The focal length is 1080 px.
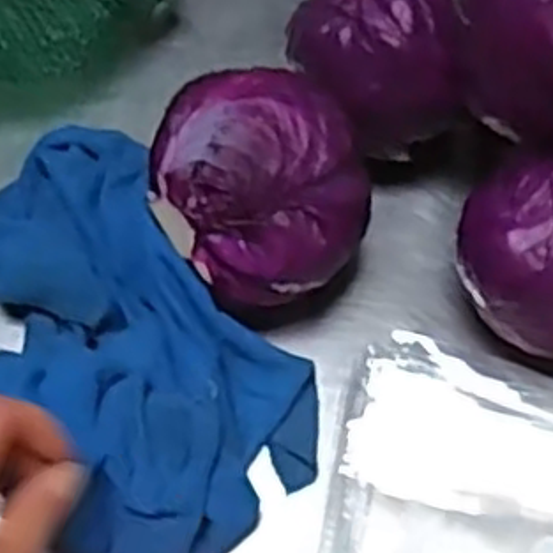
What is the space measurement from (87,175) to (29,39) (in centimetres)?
9.3

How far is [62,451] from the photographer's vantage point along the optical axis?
0.486 meters

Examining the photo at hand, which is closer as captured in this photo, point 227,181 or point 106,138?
point 227,181

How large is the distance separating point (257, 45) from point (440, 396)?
28.2cm

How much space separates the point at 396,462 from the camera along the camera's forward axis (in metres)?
0.551

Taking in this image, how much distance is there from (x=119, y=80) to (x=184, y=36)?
5.3cm

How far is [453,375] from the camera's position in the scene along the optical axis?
1.927ft

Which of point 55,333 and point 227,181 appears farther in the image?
point 55,333

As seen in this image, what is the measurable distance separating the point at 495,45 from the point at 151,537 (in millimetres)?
292

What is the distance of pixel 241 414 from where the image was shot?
1.846 ft

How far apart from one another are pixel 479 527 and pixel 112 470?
0.183 meters

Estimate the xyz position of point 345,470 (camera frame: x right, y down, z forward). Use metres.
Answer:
(0.035, 0.099, 0.554)

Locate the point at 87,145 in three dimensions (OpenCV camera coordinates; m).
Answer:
(-0.104, -0.072, 0.604)

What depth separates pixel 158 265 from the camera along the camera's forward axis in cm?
55.5

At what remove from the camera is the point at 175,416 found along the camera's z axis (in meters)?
0.535

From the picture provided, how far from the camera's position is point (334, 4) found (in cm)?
58.5

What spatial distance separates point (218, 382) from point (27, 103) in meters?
0.236

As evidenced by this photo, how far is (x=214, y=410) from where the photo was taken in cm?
54.3

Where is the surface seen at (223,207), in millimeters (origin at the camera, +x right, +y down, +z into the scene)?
(-26, -34, 530)

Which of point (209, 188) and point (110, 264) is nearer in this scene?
point (209, 188)

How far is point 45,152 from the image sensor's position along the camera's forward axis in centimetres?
60.2
